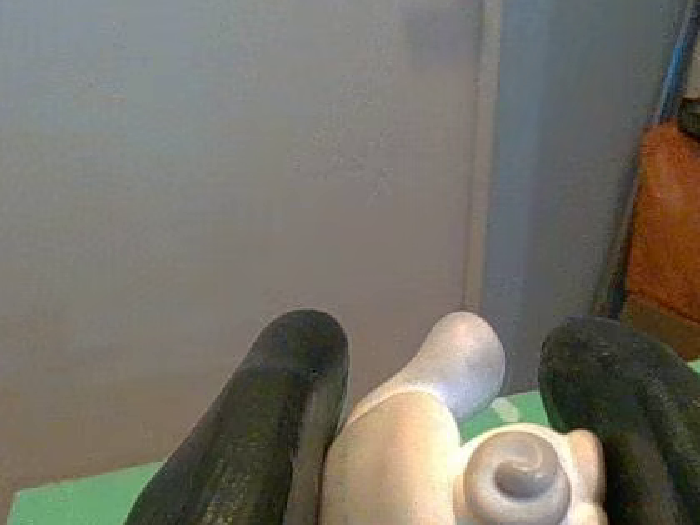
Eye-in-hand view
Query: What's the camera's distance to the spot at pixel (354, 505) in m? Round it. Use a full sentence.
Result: In camera coordinates, the spot at pixel (354, 505) has a depth of 0.07 m.
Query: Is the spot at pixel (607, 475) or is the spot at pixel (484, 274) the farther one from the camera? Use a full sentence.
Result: Between the spot at pixel (607, 475) and the spot at pixel (484, 274), the object deeper in the scene is the spot at pixel (484, 274).
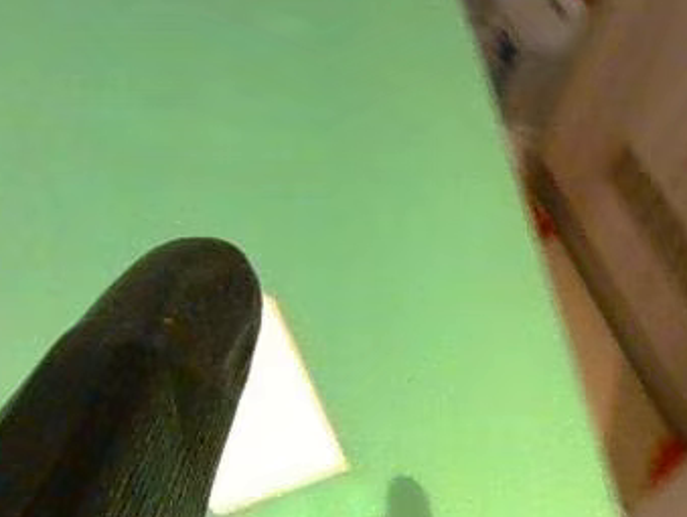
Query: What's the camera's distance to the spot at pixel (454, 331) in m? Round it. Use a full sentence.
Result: In camera coordinates, the spot at pixel (454, 331) has a depth of 0.35 m.
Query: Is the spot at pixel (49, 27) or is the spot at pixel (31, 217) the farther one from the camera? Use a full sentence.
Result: Between the spot at pixel (49, 27) and the spot at pixel (31, 217), the object deeper in the scene is the spot at pixel (49, 27).
